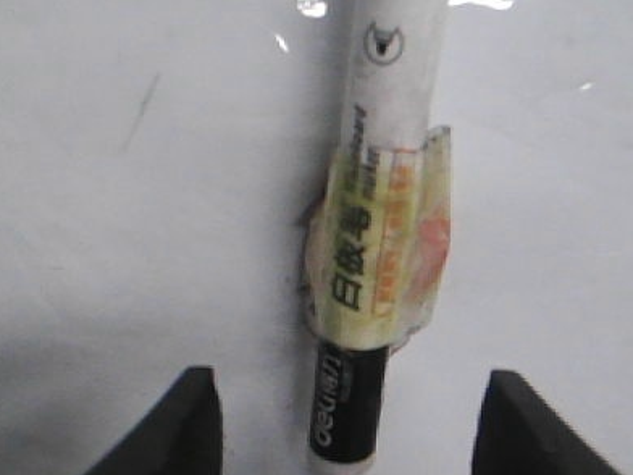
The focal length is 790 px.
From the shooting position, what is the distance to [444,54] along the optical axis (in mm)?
155

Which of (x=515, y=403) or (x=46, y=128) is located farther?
(x=46, y=128)

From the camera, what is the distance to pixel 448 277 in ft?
0.582

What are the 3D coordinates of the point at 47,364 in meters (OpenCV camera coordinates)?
(-0.057, 0.027, 0.176)

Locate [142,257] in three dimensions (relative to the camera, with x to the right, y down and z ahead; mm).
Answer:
(-36, 4, 167)

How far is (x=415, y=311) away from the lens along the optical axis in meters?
0.160

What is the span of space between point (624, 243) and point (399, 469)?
77mm

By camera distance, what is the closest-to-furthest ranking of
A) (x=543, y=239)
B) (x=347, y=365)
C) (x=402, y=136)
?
(x=402, y=136), (x=347, y=365), (x=543, y=239)

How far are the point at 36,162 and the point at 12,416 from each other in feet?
0.196

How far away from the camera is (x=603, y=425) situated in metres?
0.200

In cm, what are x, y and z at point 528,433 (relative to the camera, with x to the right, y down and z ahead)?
(2.5, 2.3, 9.3)

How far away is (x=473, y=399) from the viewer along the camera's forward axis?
0.193 meters

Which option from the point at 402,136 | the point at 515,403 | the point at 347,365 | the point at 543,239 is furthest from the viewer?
the point at 543,239

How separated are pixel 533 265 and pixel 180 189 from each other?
8.0 cm

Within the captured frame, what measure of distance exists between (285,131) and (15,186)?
5.3cm

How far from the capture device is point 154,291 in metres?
0.171

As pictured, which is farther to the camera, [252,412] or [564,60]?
[252,412]

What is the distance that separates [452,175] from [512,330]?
4.3cm

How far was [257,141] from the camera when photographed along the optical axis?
0.159 meters

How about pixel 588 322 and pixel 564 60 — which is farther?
pixel 588 322

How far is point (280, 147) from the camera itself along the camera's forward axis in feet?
0.524

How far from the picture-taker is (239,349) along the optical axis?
179mm

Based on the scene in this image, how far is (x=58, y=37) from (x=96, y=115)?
0.016m
